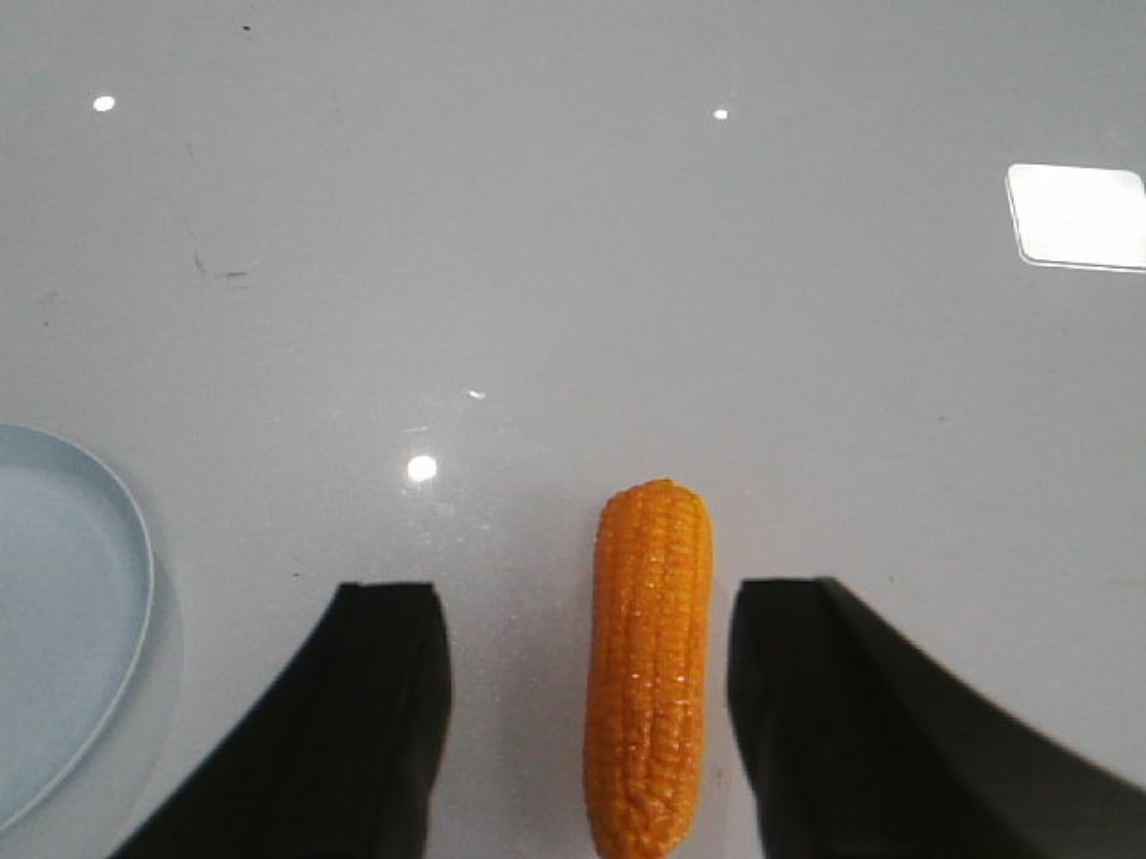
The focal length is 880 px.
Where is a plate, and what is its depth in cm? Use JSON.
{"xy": [77, 573], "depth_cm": 36.1}
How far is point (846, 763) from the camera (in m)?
0.084
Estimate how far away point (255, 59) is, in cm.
55.7
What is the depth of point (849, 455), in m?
0.384
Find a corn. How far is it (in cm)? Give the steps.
Location: (654, 535)
Endpoints: (590, 666), (702, 672)
Size in pixels = √((702 − 590)² + (672 − 666)²) = 112 px
Real size ≈ 3.8 cm
Distance = focal length × real size ÷ size in pixels = 880 × 3.8 ÷ 112 = 29.9 cm
